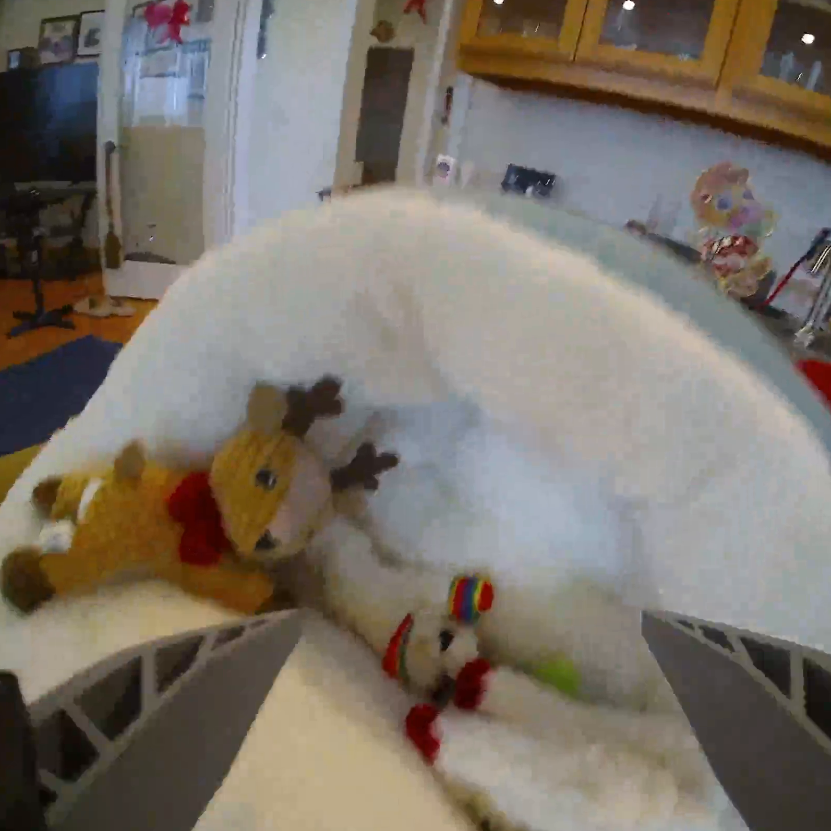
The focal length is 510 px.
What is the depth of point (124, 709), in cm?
6.9
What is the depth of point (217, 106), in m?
2.44
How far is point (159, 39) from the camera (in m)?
2.27
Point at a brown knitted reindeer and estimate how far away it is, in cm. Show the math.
Location: (196, 530)
Opposite edges: (15, 605), (373, 446)
Apparent size = sqrt((373 - 15)**2 + (605 - 446)**2) = 392 px
Physical size ~ 20.6 cm
Depth = focal length * physical size / apparent size = 510 * 20.6 / 392 = 26.8 cm
